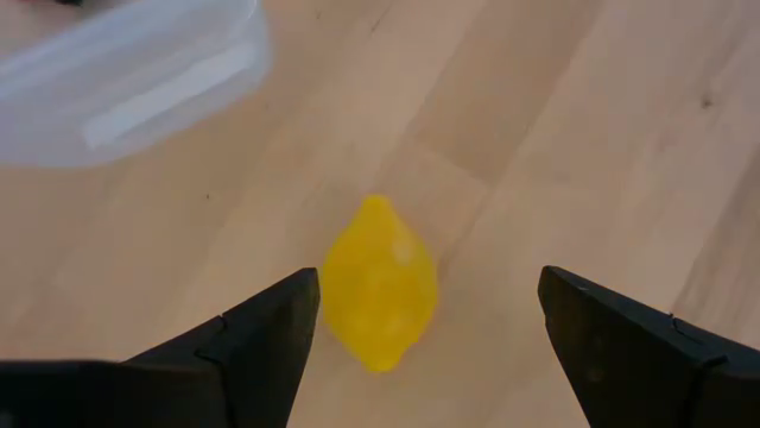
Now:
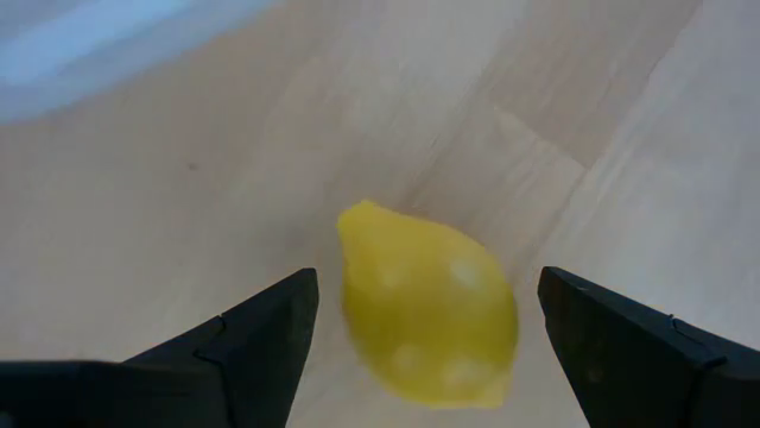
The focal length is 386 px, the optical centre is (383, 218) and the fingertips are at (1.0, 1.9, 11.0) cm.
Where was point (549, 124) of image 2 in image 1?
[462, 155]
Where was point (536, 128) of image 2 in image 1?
[451, 159]
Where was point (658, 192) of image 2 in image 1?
[547, 206]
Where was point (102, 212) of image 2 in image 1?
[139, 235]
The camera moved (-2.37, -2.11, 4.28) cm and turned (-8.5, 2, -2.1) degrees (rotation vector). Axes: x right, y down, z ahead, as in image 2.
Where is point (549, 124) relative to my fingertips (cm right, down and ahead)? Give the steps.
Same point in image 1: (462, 155)
Lens distortion: small
Without the rotation = (462, 155) rotated by (8.5, -2, 2.1) degrees = (454, 98)
Parallax in x = 454 - 549 = -95 px
Pixels from centre = 454 - 383 = 71 px
Depth = (focal length * move right - pixels from centre * move ahead) / parallax = (386 * (-2.37) - 71 * 4.28) / (-95) = (-914.82 - 303.88) / (-95) = -1218.7 / (-95) = 12.8 cm
Right of the camera = (x - centre x) * depth / focal length = (549 - 383) * 12.8 / 386 = 5.5 cm
Down from the camera = (y - centre y) * depth / focal length = (124 - 218) * 12.8 / 386 = -3.1 cm
Offset = (right, down, depth) - fingertips = (5.5, -3.1, 12.8) - (1.0, 1.9, 11.0) = (4.5, -5.0, 1.8) cm
Between the fingers? no
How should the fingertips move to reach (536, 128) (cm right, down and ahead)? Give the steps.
Same point in image 1: (451, 159)
Lens distortion: small
Without the rotation = (451, 159) rotated by (8.5, -2, 2.1) degrees = (442, 102)
Parallax in x = 442 - 536 = -94 px
Pixels from centre = 442 - 383 = 59 px
Depth = (focal length * move right - pixels from centre * move ahead) / parallax = (386 * (-2.37) - 59 * 4.28) / (-94) = (-914.82 - 252.52) / (-94) = -1167.34 / (-94) = 12.4 cm
Right of the camera = (x - centre x) * depth / focal length = (536 - 383) * 12.4 / 386 = 4.9 cm
Down from the camera = (y - centre y) * depth / focal length = (128 - 218) * 12.4 / 386 = -2.9 cm
Offset = (right, down, depth) - fingertips = (4.9, -2.9, 12.4) - (1.0, 1.9, 11.0) = (3.9, -4.8, 1.4) cm
Between the fingers? no
